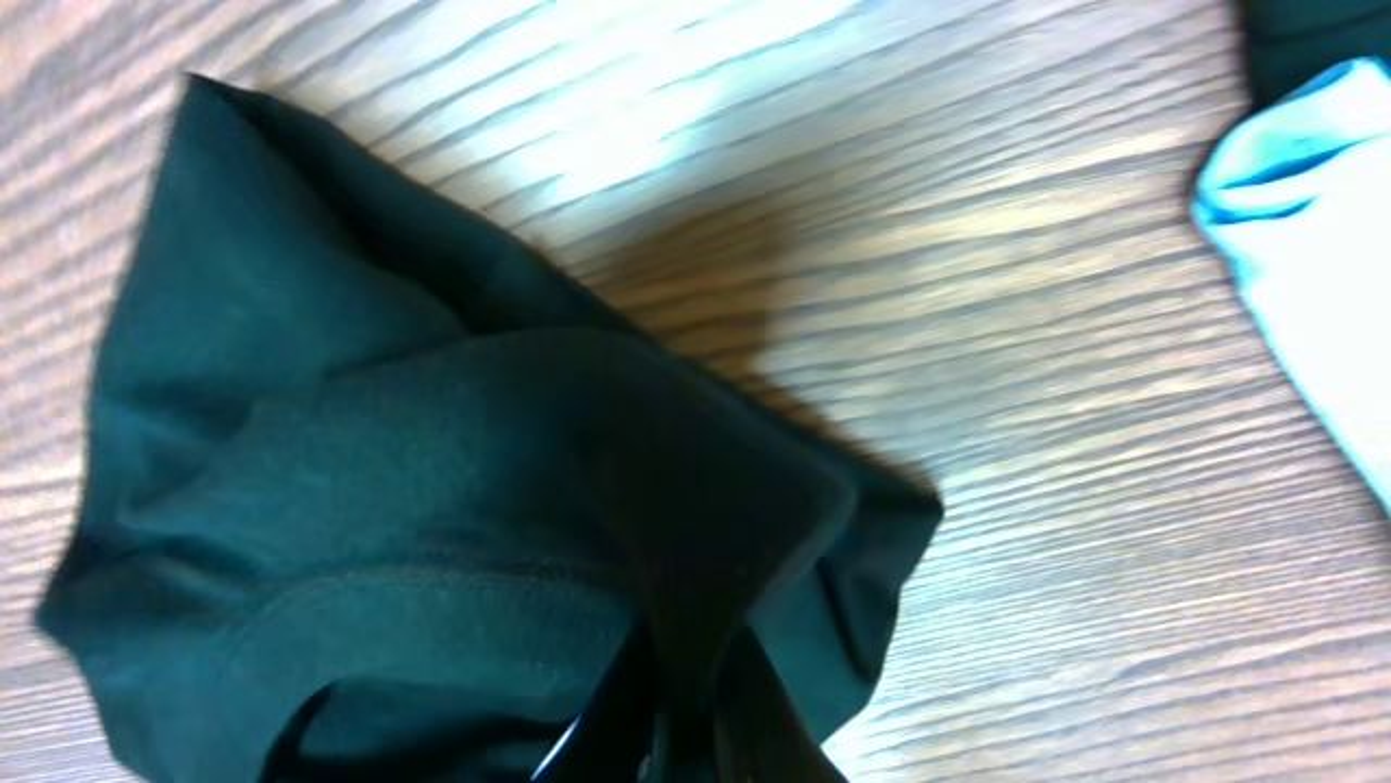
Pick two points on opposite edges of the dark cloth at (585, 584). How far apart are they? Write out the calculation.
True size ≈ 25.6 cm
Opposite edges: (92, 392), (868, 694)
Size in pixels = √((868 − 92)² + (694 − 392)²) = 833 px
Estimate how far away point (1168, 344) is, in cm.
18.7
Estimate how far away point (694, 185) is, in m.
0.18
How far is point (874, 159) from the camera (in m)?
0.17
